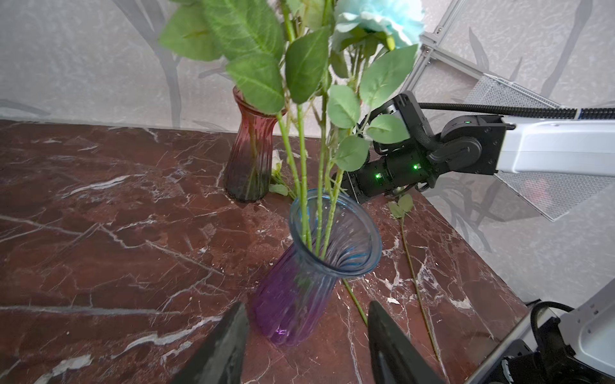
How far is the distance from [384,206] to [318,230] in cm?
46.8

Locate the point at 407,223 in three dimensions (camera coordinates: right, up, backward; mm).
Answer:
(300, -90, -639)

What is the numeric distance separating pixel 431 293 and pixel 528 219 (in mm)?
392

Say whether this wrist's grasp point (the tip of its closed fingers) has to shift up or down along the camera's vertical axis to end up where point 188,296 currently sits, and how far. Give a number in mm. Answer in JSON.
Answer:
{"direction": "down", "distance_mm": 100}

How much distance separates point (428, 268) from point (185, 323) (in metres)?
0.53

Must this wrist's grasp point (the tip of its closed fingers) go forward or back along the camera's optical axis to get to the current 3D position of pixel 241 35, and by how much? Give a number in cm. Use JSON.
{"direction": "forward", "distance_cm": 4.5}

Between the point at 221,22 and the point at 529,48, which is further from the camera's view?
the point at 529,48

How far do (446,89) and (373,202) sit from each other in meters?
0.49

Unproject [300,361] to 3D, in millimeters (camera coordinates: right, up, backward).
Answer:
(-9, -239, -323)

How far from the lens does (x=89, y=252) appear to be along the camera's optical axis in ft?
1.07

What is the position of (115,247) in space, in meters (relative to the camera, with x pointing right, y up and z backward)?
(-0.305, -0.084, -0.344)

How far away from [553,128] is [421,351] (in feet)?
1.24

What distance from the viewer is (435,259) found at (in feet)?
1.88

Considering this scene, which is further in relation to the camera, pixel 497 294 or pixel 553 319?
pixel 497 294

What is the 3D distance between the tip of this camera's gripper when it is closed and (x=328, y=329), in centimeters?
32.1

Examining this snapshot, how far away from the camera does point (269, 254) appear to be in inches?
16.71

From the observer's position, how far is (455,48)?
0.74 m

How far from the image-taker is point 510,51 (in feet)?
2.04

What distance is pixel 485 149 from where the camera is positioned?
0.26 m

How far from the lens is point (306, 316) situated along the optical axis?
274 mm

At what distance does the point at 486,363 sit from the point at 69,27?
3.292 ft

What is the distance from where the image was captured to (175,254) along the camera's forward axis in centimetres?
36.7

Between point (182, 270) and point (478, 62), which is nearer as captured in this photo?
point (182, 270)

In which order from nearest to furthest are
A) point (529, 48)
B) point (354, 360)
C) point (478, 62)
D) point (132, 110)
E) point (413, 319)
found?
1. point (354, 360)
2. point (413, 319)
3. point (132, 110)
4. point (529, 48)
5. point (478, 62)

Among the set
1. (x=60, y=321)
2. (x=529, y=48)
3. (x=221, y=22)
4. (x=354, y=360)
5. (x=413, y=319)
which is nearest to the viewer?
(x=221, y=22)

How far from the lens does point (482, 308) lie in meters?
0.51

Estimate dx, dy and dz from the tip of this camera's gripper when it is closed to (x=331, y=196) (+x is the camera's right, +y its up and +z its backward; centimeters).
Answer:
(2.8, 4.6, -14.6)
